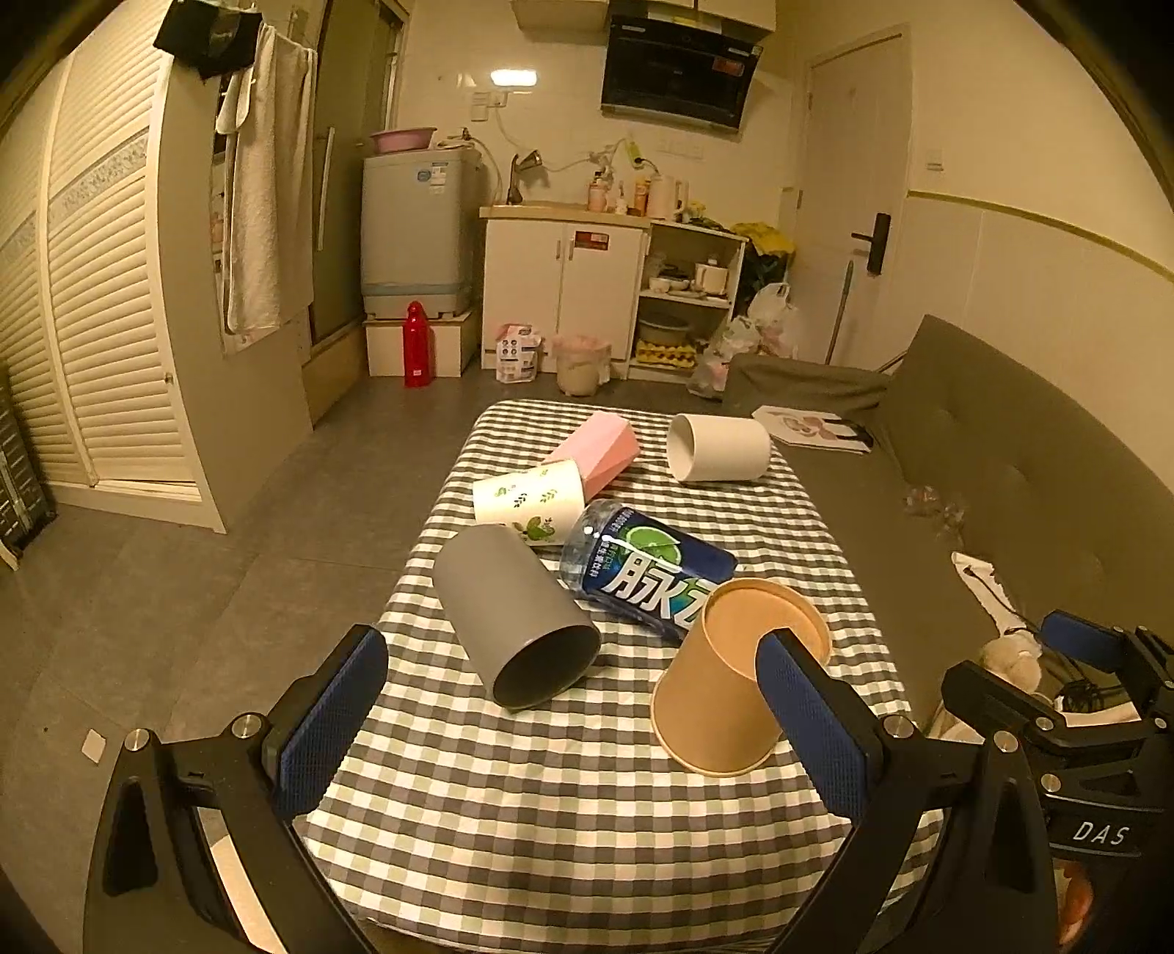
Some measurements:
> For a two-finger grasp, how wide is the grey cup at pixel column 527, row 637?
a: 41 mm
b: 17 mm
c: 64 mm
d: 27 mm
c
> Set the gripper width for the white cup at pixel column 706, row 448: how wide is it?
a: 67 mm
b: 46 mm
c: 137 mm
d: 95 mm
a
> Whats the length of the grey cup at pixel column 527, row 637
a: 176 mm
b: 51 mm
c: 77 mm
d: 116 mm
d
> How far into the scene is the white cup at pixel column 706, row 448, counting from the camera?
a: 434 mm
b: 231 mm
c: 1527 mm
d: 814 mm
a
> What distance is the bottle at pixel column 654, row 574 from the camera at?
a: 588 mm
b: 275 mm
b
